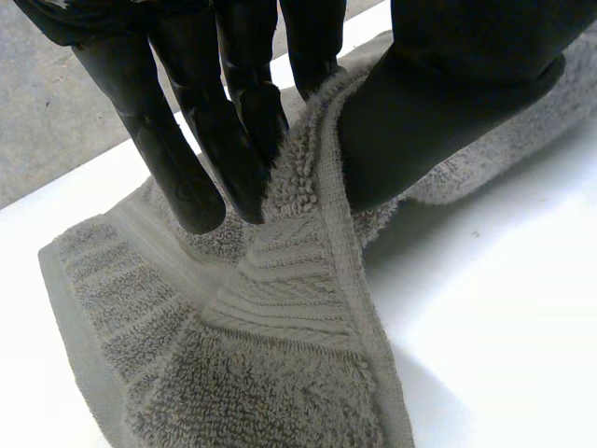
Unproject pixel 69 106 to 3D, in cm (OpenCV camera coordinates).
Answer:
(-36.0, -18.8, 56.8)

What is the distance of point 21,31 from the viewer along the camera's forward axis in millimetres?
509

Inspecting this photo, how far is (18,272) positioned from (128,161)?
0.22m

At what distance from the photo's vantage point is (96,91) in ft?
1.91

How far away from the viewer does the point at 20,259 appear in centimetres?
40.0

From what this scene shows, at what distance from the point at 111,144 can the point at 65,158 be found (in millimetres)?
72

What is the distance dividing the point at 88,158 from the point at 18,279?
302mm

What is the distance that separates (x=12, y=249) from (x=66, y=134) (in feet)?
0.77

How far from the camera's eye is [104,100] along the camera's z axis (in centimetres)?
59.1

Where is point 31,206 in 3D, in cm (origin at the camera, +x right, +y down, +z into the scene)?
(-38.9, -3.0, 52.6)

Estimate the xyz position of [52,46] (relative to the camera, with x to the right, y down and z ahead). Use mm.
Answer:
(-362, -266, 532)

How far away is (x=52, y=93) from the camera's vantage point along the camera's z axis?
0.55 m

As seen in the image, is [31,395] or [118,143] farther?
[118,143]

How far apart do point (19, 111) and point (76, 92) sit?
8.3cm

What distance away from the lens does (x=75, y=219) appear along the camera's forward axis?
1.430ft

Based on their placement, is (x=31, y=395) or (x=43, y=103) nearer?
(x=31, y=395)

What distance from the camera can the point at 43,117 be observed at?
0.55 meters

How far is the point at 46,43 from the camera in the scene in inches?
20.75

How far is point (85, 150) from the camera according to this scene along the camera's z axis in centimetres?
59.9

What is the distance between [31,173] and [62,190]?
0.09 meters
